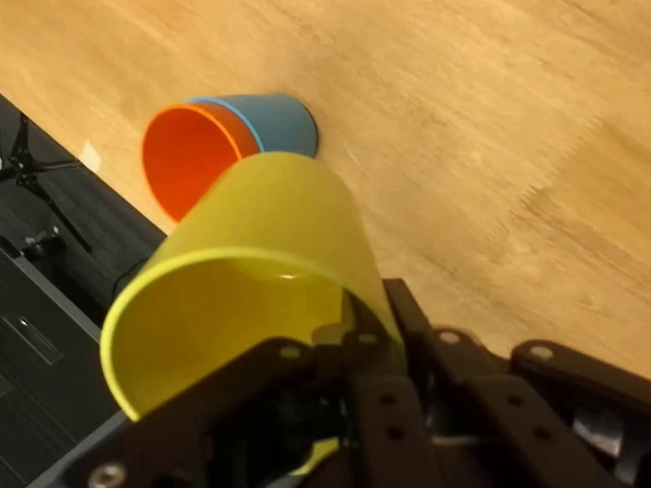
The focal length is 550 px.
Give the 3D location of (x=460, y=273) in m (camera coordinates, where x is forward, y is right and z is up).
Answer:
(0.371, 0.087, -0.020)

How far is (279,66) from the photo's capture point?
0.374 meters

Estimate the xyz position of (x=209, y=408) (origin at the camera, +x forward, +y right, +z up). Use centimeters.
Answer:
(9.9, -2.1, -3.0)

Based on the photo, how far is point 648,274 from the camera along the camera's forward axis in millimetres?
321

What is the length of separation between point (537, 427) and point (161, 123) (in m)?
0.273

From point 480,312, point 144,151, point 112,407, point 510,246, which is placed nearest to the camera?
point 144,151

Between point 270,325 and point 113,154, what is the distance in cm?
33.9

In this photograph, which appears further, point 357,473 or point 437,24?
point 437,24

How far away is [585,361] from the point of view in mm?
123

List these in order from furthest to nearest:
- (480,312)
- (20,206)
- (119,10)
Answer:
(20,206), (119,10), (480,312)

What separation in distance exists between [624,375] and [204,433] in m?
0.085

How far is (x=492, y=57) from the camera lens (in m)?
0.315

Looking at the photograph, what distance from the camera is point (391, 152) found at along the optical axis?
0.361 metres

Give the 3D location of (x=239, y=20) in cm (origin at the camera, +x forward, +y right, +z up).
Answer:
(37.5, -5.9, 15.2)

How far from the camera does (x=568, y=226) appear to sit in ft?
1.083

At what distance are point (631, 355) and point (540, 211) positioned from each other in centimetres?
10.1

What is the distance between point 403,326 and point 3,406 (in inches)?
57.97

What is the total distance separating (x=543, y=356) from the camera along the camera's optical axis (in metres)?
0.122

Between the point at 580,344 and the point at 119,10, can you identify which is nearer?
the point at 580,344

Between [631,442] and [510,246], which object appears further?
[510,246]

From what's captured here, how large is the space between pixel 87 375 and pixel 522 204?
1.432 meters

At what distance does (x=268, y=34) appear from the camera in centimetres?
36.9

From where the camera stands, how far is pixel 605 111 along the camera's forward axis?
301 millimetres
